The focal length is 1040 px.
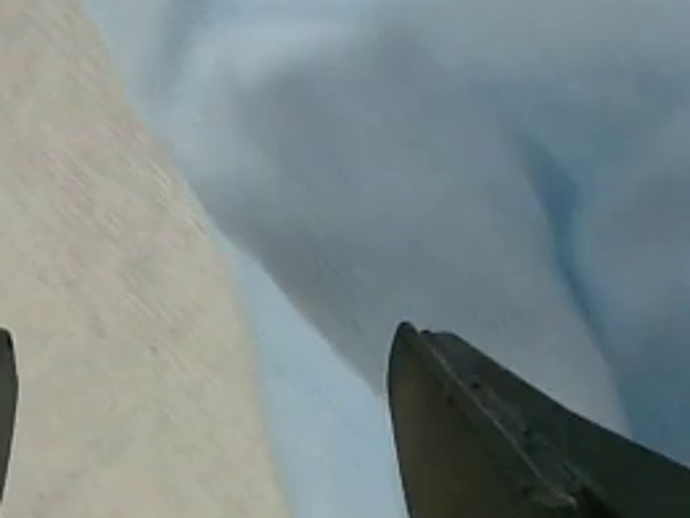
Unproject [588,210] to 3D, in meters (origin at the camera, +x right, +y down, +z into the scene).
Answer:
(0.047, -0.010, 0.214)

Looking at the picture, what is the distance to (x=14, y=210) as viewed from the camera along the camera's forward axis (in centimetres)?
30.1

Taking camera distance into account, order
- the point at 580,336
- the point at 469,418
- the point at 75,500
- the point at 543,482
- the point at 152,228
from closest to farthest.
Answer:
the point at 543,482, the point at 469,418, the point at 580,336, the point at 152,228, the point at 75,500

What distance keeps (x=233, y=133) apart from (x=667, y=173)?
9.9cm

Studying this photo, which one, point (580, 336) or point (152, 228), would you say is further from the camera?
point (152, 228)

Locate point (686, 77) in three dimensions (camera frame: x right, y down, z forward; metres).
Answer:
(0.060, -0.033, 0.194)

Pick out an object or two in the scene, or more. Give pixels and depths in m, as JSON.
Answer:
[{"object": "cloth", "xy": [551, 27], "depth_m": 0.201}]

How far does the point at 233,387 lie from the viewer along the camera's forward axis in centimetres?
28.7

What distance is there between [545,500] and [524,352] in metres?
0.149

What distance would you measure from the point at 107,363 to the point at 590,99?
170 mm

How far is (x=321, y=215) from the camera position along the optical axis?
0.246m

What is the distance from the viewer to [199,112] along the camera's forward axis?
0.251 metres

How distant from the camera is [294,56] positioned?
23.1 centimetres

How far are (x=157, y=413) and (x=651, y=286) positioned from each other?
0.153m

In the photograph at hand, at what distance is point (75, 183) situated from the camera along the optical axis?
283mm

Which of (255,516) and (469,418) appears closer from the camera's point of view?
(469,418)

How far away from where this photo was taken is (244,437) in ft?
0.960

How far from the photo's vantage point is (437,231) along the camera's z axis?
233 mm
